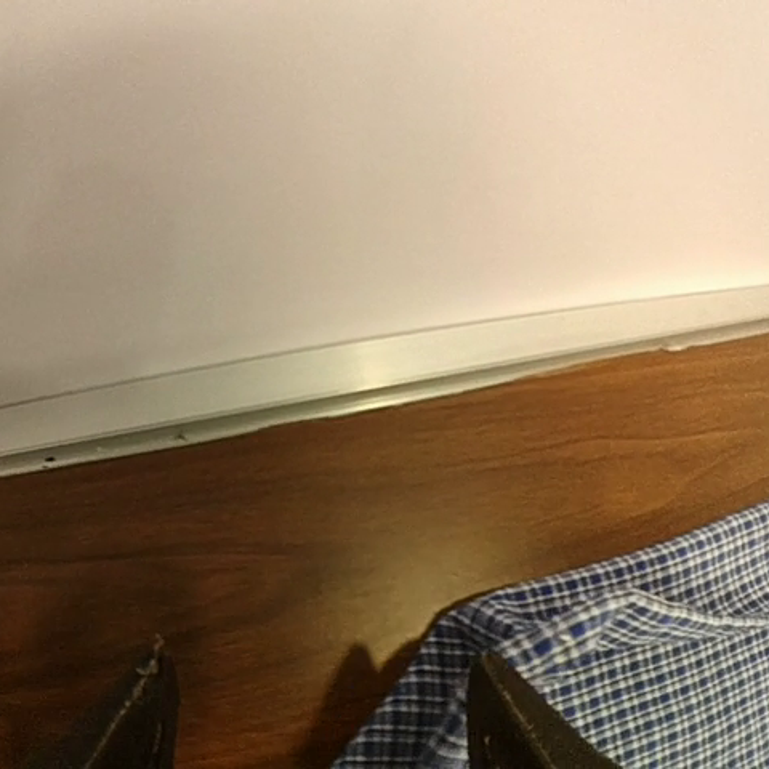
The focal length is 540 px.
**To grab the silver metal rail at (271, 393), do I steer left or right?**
Left.

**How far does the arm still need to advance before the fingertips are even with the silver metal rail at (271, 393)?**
Approximately 4.3 inches.

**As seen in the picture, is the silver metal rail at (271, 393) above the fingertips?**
Yes.

